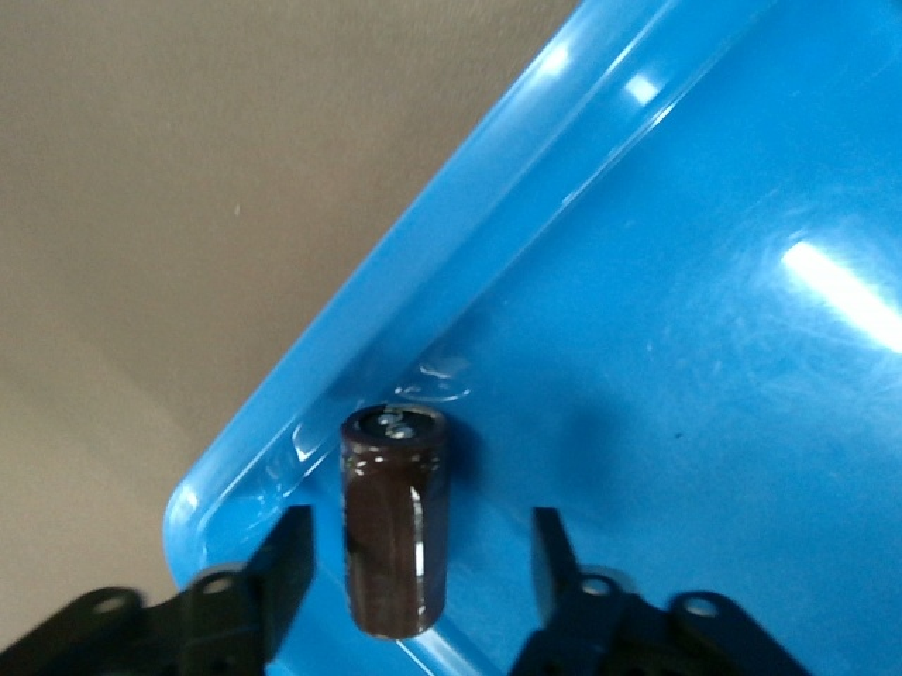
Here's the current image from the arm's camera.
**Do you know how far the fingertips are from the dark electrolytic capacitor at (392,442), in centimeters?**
5.1 cm

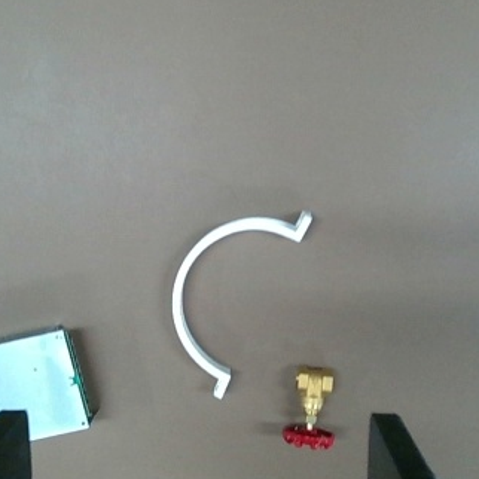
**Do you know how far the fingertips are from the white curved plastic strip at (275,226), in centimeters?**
40.1 cm

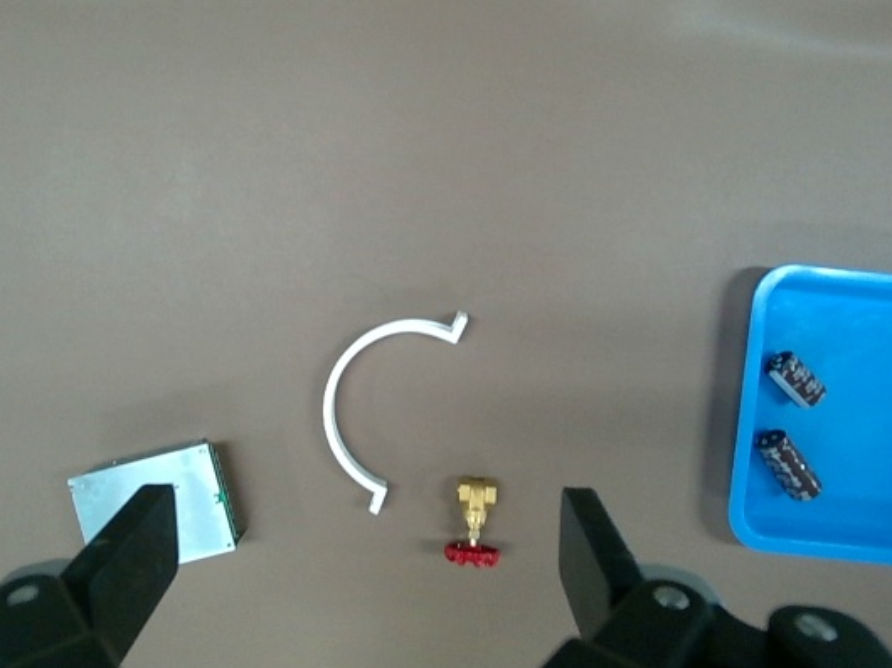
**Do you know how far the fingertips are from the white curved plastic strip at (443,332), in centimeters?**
43.7 cm

